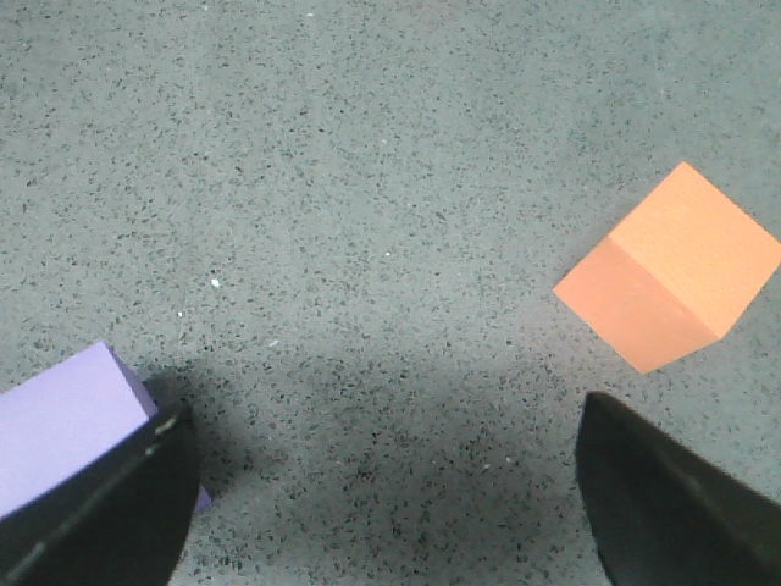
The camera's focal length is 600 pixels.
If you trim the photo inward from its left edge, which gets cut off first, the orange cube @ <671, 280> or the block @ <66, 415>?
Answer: The block
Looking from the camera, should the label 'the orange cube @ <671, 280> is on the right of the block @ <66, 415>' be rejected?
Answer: No
